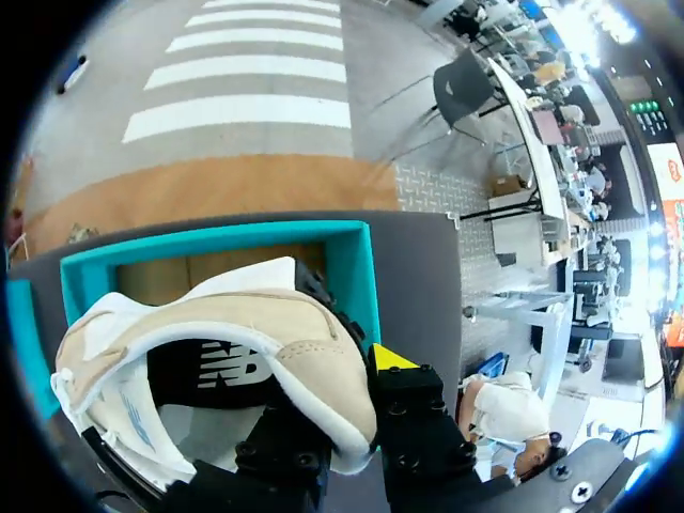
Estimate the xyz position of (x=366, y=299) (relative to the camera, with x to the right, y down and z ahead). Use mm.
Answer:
(9, 39, 234)

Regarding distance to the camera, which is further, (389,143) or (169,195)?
(389,143)

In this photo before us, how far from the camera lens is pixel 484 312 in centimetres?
143.0

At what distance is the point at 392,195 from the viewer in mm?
1331

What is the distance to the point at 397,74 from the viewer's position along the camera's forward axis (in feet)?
4.638

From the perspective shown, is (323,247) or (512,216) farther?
(512,216)

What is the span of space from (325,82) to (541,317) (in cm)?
205.0

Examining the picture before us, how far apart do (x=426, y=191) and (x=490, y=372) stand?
1588 millimetres

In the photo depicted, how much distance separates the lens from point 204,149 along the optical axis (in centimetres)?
86.2

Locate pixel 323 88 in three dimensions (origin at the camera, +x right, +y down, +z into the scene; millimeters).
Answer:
(-221, -1143, 1136)

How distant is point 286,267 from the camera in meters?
0.124

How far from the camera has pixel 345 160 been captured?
1.202 metres

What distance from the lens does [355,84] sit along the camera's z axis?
1.236m

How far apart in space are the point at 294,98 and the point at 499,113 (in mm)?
2861

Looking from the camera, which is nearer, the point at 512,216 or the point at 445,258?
the point at 445,258

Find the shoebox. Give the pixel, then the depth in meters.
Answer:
(353,267), 0.255 meters

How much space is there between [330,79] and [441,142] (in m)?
1.001

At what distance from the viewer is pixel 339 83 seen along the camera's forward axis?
1182 mm
